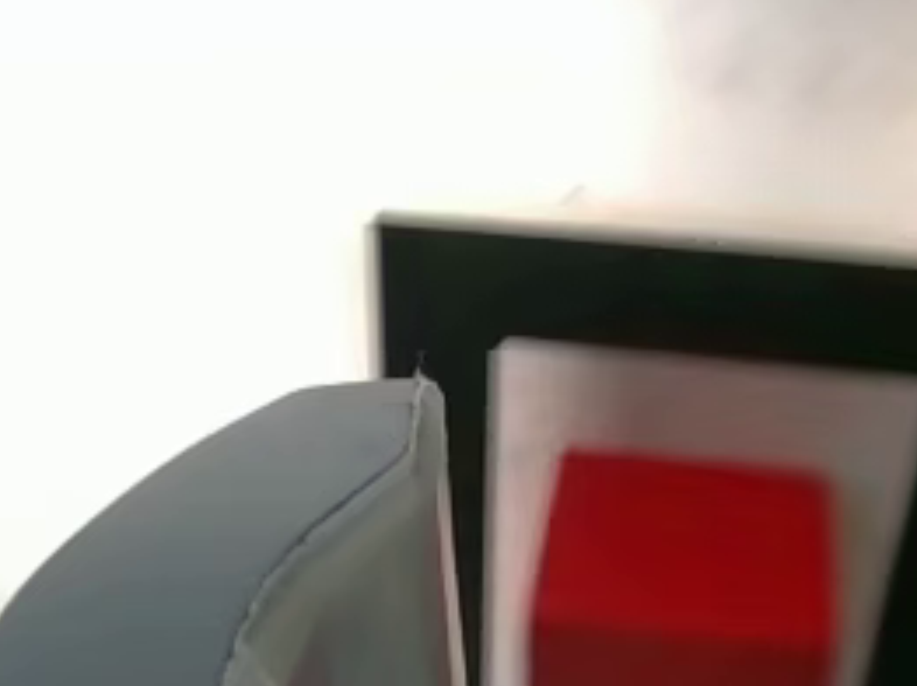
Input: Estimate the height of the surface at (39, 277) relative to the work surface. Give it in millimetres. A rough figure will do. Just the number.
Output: 0
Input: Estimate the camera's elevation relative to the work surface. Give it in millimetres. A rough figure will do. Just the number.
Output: 172
